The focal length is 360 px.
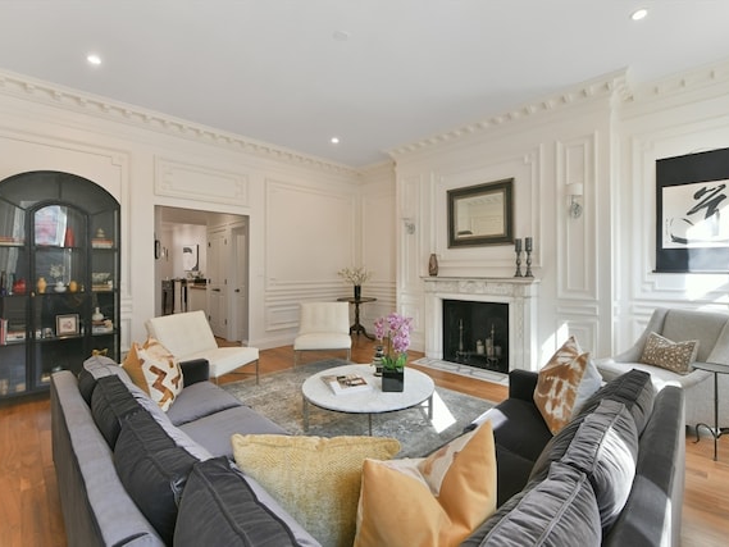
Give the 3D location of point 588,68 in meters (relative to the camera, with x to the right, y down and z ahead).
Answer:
(2.05, -1.87, 3.21)

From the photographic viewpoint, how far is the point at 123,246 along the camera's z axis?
165 inches

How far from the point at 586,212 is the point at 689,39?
154 cm

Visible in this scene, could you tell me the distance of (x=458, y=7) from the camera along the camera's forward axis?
2.46 meters

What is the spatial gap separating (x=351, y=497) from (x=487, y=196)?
4.22m

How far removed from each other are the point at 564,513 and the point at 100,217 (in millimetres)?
4562

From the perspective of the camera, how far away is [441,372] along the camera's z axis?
13.8ft

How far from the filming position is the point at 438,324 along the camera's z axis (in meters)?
4.80

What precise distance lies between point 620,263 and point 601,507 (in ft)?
11.6

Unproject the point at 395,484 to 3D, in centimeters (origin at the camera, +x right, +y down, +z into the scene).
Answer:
(7, 45, 77)

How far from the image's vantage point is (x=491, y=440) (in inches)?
34.1

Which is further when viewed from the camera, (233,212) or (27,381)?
(233,212)

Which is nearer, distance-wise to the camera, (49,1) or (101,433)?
(101,433)

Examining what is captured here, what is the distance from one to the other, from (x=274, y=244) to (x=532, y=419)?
4.50m

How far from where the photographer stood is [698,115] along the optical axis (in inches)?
128

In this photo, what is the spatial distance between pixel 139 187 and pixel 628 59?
5.14 metres

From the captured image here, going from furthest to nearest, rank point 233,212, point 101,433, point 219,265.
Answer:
point 219,265
point 233,212
point 101,433

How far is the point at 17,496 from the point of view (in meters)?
2.06

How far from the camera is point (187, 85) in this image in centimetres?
357

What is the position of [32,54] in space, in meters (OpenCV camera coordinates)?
(-2.74, -1.81, 3.10)

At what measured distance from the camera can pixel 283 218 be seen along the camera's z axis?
5.69 m

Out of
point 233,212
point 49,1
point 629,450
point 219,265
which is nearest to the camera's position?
point 629,450

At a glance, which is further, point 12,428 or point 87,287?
point 87,287
